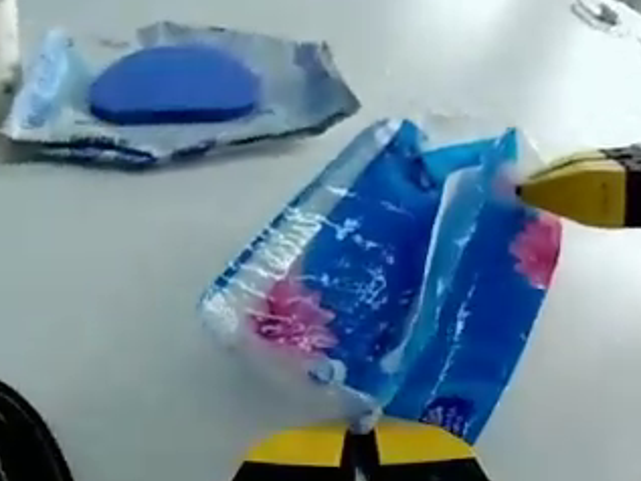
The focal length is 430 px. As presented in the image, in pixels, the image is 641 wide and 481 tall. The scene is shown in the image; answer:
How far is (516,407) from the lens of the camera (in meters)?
0.181

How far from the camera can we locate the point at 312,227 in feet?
0.486

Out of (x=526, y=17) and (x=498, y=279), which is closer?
(x=498, y=279)

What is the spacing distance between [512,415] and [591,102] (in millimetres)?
394

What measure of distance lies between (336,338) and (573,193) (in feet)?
0.378

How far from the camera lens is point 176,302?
0.181m

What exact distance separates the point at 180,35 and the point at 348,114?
0.469 feet

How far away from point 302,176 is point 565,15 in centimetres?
69.1

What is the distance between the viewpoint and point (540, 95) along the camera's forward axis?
0.370 metres

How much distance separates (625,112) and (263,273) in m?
0.519

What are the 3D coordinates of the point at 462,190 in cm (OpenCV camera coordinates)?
(5.5, -1.9, 16.1)

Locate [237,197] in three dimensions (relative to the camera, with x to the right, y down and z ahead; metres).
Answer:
(-0.043, -0.022, 0.220)

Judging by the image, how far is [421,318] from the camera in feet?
0.448

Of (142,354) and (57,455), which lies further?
(142,354)

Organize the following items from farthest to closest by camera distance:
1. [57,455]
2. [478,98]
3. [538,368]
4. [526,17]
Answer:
1. [526,17]
2. [478,98]
3. [538,368]
4. [57,455]

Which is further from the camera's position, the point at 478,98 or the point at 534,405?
the point at 478,98

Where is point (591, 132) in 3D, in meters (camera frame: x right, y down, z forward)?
(0.268, -0.108, 0.355)

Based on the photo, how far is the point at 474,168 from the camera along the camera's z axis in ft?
0.550

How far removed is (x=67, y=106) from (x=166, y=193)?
95 mm

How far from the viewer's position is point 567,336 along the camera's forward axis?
211mm

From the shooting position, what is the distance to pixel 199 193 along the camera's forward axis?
0.217 m

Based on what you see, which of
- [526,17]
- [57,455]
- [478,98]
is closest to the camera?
[57,455]

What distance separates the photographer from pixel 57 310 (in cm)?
16.5
